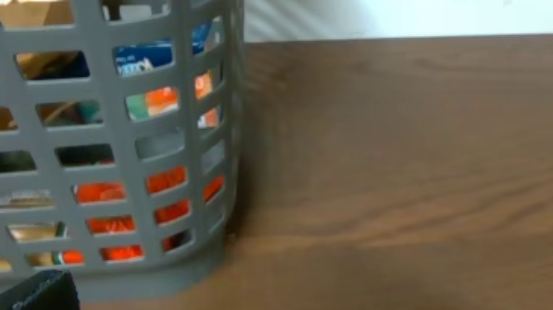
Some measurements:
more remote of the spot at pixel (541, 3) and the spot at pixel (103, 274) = The spot at pixel (541, 3)
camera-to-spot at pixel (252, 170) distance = 40.8 cm
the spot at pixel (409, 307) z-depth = 28.9 cm
